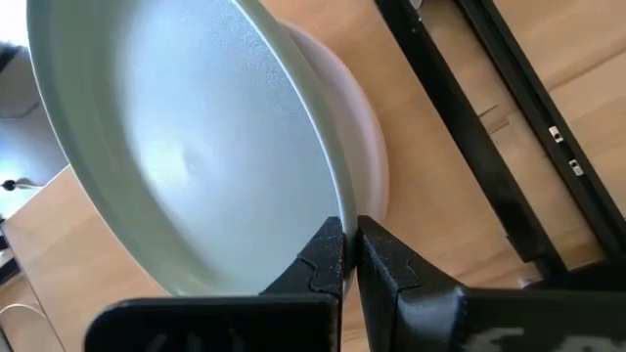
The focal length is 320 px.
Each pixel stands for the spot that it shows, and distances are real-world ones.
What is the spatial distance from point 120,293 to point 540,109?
1.328ft

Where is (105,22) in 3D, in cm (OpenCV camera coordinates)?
(-10.0, -7.1, 14.6)

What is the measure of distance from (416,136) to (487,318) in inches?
6.19

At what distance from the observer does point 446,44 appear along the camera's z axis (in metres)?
0.304

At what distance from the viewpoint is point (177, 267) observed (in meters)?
0.177

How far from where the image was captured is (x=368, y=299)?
0.271 ft

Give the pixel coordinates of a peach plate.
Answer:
(367, 157)

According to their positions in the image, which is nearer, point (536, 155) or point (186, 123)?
point (186, 123)

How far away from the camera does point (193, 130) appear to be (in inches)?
5.80

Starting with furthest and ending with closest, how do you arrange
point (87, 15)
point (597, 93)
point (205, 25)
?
point (597, 93) > point (87, 15) > point (205, 25)

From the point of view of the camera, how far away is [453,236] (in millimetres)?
185

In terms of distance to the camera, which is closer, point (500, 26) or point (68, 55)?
point (68, 55)

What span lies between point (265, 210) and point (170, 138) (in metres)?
0.065

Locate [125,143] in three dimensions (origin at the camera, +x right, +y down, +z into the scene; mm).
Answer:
(-108, -18, 175)

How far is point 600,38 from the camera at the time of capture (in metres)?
0.267

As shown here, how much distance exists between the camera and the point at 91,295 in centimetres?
28.7

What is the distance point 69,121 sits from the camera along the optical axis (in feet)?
0.565

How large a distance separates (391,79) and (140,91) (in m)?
0.134
